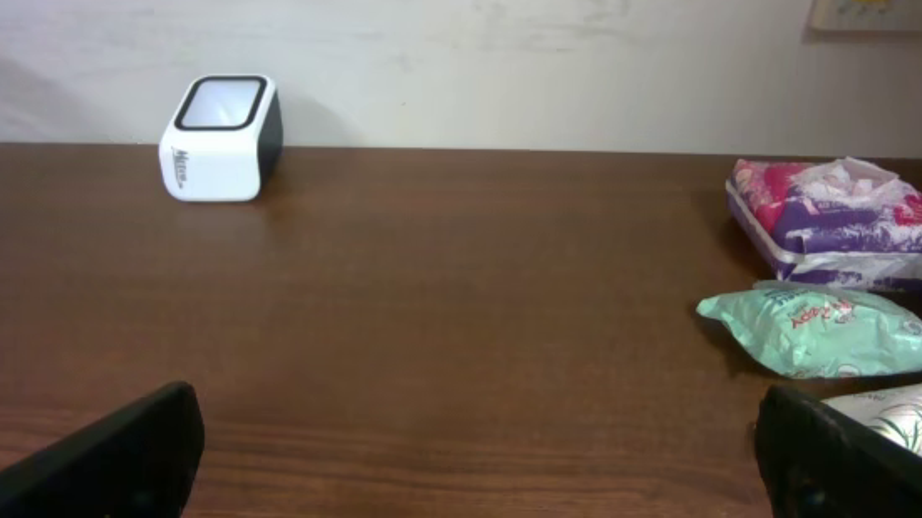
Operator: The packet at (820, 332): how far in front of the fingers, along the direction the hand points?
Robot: 18 cm
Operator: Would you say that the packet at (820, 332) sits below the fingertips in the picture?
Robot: no
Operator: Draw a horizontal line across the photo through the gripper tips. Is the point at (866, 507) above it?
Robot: no
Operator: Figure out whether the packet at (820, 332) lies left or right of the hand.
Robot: right
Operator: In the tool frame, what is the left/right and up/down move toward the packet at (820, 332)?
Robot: right by 20 cm, down by 12 cm
